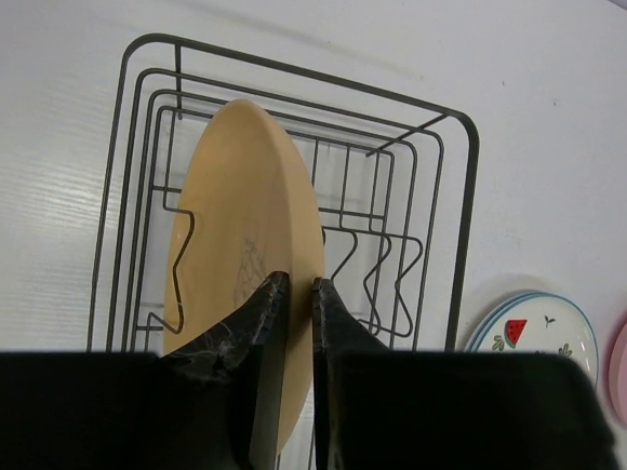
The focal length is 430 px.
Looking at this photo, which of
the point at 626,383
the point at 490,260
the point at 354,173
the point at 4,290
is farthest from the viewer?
the point at 626,383

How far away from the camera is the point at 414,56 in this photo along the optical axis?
0.421 m

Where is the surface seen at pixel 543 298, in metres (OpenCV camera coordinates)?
(0.267, 0.074, 0.487)

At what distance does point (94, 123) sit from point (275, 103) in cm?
14.5

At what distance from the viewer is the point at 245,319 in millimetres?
100

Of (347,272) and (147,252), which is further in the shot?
(347,272)

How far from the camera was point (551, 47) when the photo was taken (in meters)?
0.487

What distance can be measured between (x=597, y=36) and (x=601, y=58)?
0.090 feet

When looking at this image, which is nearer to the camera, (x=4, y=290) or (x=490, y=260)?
(x=4, y=290)

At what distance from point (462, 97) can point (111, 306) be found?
15.32 inches

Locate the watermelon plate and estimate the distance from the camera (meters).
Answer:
(533, 325), 0.490 meters

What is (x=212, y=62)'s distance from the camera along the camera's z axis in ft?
1.153

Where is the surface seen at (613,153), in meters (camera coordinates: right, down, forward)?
(0.385, -0.104, 0.537)

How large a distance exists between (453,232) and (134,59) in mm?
341

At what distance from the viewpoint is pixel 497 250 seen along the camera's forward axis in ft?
1.562

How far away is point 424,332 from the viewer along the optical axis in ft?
1.465

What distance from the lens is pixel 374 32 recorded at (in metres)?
0.404

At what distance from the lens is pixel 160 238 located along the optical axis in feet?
1.133
